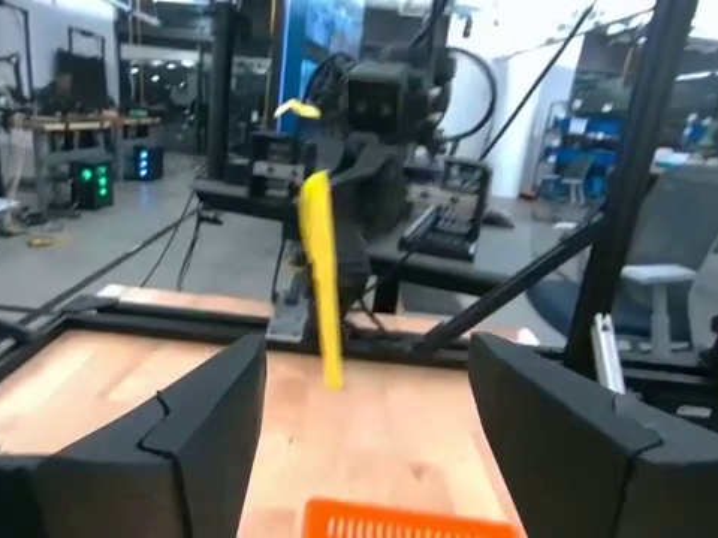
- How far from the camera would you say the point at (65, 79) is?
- 454.2 cm
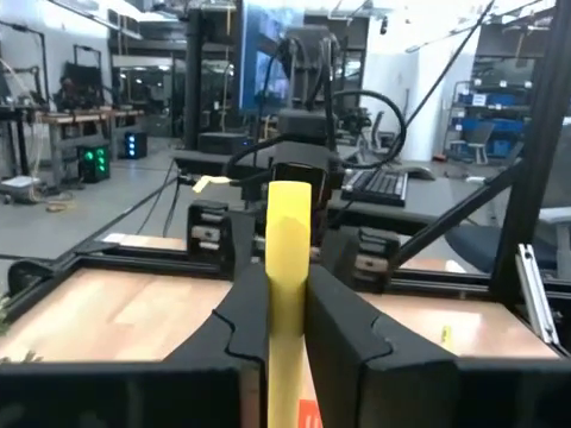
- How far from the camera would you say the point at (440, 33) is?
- 506.9 cm
